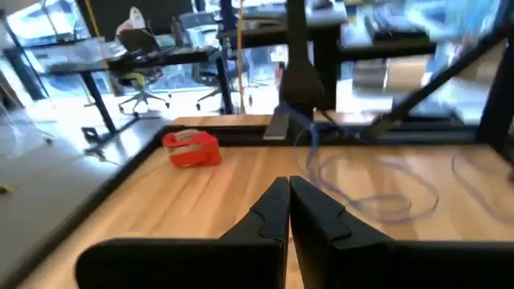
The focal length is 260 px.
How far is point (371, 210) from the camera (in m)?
0.416
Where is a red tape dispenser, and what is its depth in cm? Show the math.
Location: (189, 144)
Edge pixels: (167, 150), (217, 145)
Size in the image = √((217 - 167)² + (150 - 145)²) = 50 px
True size ≈ 11.1 cm
Distance from the camera = focal length · true size / size in the image = 260 · 11.1 / 50 = 57.7 cm
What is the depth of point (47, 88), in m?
3.896
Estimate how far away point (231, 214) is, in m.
0.438
